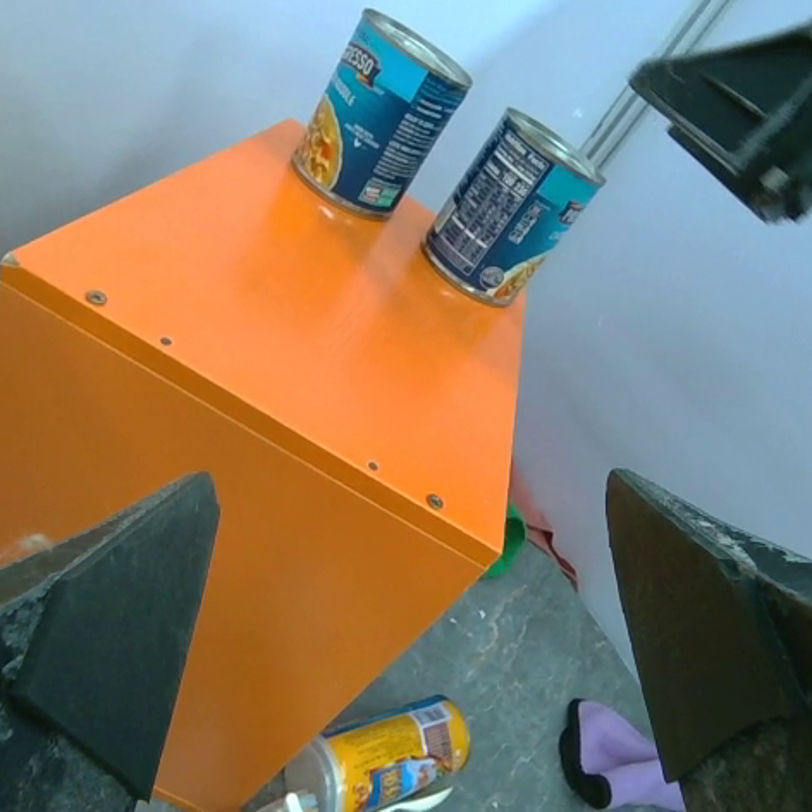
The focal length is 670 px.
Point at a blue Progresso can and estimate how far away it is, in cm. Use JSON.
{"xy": [398, 88], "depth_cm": 42.3}
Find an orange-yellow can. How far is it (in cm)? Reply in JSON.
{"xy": [370, 764], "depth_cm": 50.2}
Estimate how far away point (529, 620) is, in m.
0.804
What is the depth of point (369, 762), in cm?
50.1
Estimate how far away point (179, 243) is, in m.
0.333
